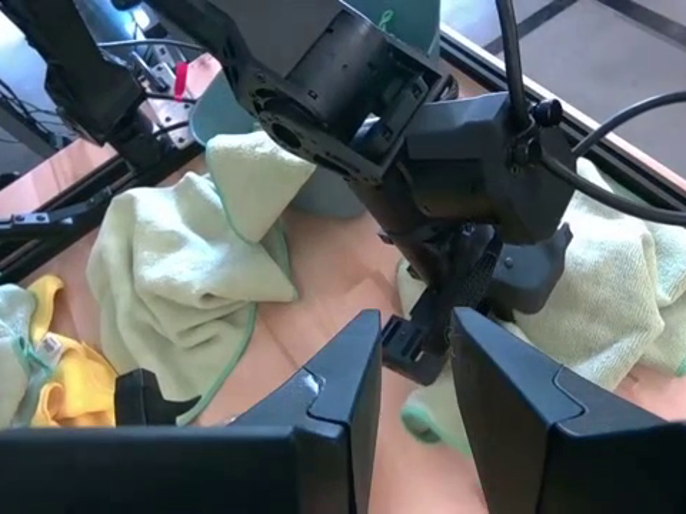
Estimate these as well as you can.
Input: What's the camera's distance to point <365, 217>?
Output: Approximately 0.50 m
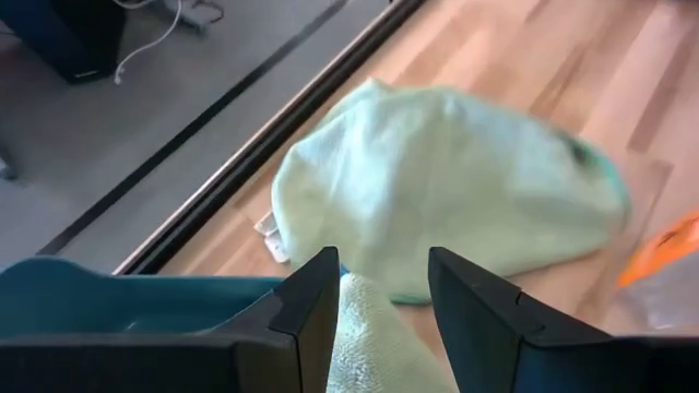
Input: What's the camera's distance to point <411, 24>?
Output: Approximately 0.50 m
